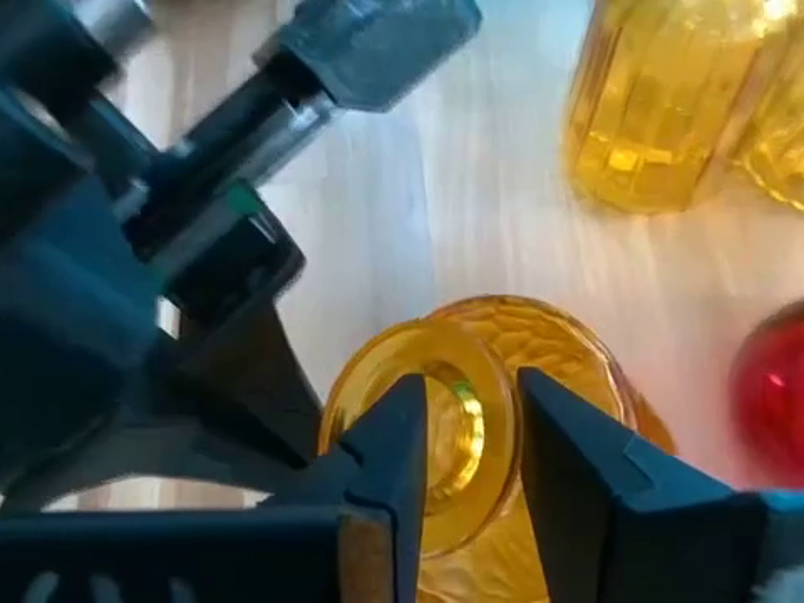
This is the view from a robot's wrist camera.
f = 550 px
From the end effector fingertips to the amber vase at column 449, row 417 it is 0.3 in.
